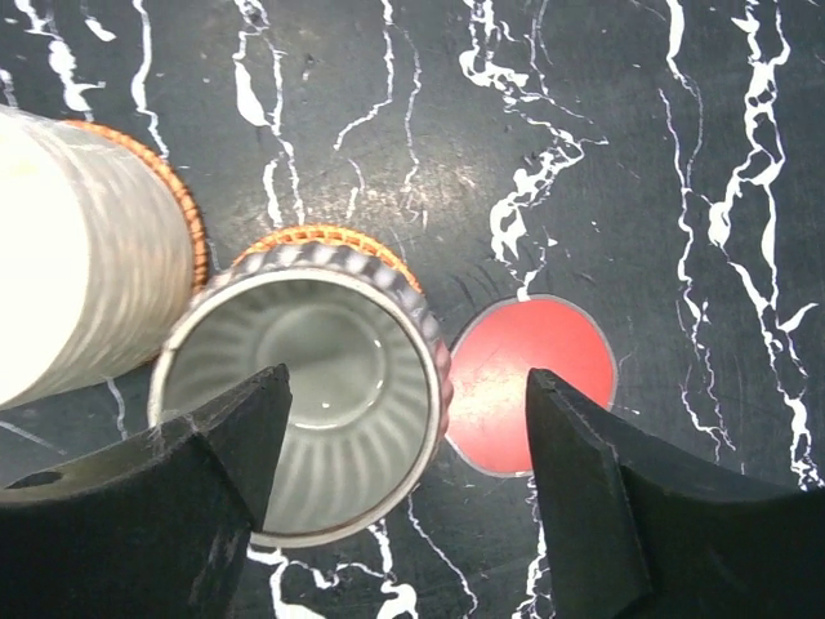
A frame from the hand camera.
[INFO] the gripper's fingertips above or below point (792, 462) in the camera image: above
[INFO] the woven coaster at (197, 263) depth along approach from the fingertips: 86 mm
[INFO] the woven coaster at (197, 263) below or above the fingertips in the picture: above
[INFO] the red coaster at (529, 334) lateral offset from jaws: 54 mm to the right
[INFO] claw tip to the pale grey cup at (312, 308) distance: 99 mm
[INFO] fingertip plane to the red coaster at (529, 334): 78 mm
